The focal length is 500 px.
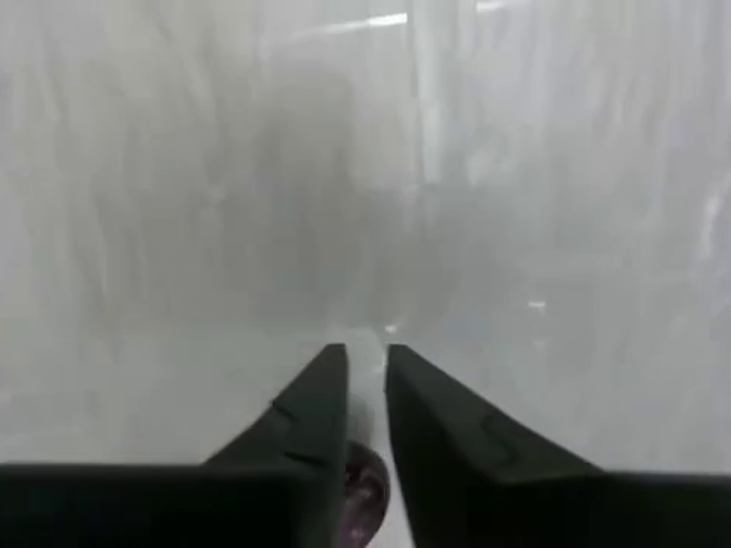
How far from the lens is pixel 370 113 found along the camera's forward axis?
110 millimetres

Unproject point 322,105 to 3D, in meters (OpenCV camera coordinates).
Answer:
(-0.010, -0.037, 0.108)

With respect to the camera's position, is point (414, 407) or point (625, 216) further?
point (625, 216)

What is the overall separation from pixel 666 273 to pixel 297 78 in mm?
106

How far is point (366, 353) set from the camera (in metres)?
0.13

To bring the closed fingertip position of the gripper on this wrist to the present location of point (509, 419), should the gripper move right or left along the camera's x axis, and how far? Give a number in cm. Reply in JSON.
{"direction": "right", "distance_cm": 2.0}

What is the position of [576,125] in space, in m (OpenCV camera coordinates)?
(0.049, -0.035, 0.119)

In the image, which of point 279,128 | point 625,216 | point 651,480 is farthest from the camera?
point 625,216

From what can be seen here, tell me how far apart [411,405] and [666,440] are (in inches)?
4.20

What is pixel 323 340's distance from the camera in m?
0.12

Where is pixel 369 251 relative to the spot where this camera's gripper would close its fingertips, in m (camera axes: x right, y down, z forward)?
(0.000, -0.025, 0.010)

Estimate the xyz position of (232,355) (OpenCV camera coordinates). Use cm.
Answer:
(-3.3, 2.0, 12.1)

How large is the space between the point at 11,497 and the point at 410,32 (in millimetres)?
106

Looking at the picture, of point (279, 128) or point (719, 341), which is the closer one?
point (279, 128)

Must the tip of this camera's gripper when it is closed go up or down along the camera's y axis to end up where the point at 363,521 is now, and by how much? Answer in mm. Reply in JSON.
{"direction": "down", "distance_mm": 45}

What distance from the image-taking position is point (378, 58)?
0.11 meters

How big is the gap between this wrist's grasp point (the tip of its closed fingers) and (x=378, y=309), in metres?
0.02

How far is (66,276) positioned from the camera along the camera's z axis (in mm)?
108

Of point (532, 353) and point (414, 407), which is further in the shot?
point (532, 353)

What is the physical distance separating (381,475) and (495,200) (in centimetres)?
7.6

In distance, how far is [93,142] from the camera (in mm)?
102

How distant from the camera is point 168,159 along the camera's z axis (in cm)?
10.5

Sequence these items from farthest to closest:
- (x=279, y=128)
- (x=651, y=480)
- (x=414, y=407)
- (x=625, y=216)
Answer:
(x=625, y=216) → (x=279, y=128) → (x=414, y=407) → (x=651, y=480)

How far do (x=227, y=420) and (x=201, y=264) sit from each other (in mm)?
43

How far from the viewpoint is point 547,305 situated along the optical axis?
5.18 inches

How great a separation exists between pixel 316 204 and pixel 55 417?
0.279 feet

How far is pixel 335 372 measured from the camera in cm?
8.9
